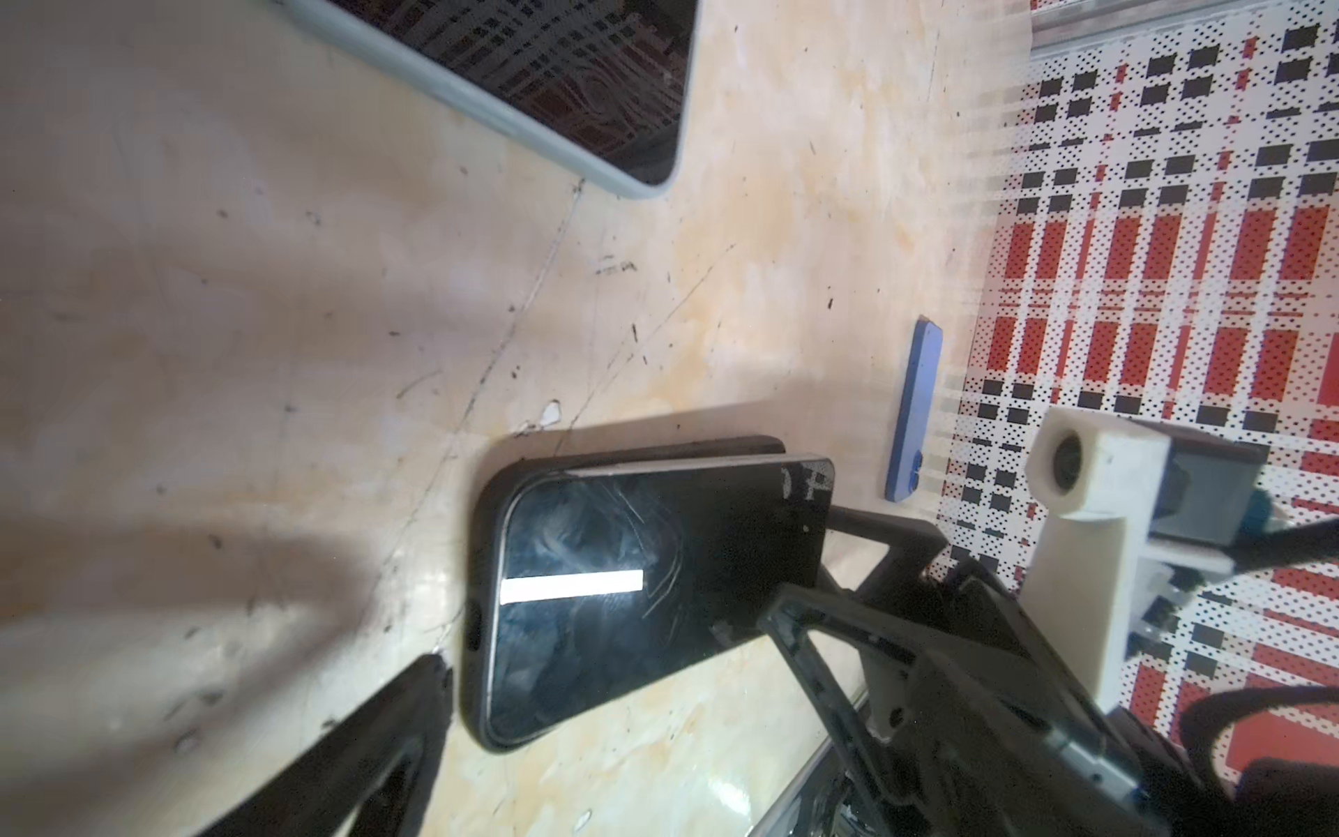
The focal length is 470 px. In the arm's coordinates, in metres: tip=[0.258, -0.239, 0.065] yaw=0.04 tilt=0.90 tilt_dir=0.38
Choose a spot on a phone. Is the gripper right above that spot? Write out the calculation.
Phone: pixel (639, 559)
Going straight down, the gripper lands at: (535, 597)
Offset right in the picture ≈ 0.034 m
Offset up in the picture ≈ -0.002 m
Picture right, in the arm's axes = (cos(yaw), sin(yaw)) = (cos(0.04), sin(0.04)) = (0.999, 0.040)
Picture up, in the arm's axes = (-sin(yaw), cos(yaw)) = (-0.040, 0.999)
Move = offset right * picture right + offset up * picture up = 0.034 * (0.999, 0.040) + (-0.002) * (-0.040, 0.999) = (0.034, -0.001) m
Goal = tip + move = (0.258, -0.239) + (0.034, -0.001) = (0.292, -0.240) m
Distance to move = sqrt(0.034^2 + (-0.001)^2) = 0.034 m
Lined up (within 0.02 m)? 0.034 >= 0.02, so no
